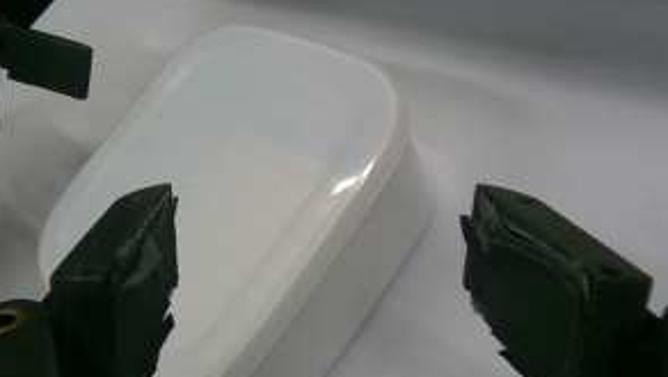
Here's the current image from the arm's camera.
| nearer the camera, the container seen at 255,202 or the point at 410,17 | The container seen at 255,202. |
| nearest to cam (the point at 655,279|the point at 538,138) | The point at 655,279. |
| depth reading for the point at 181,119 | 0.180 m. |
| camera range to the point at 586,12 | 0.213 m. |
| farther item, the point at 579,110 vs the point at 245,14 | The point at 245,14. |
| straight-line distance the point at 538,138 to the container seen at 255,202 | 0.113 m. |
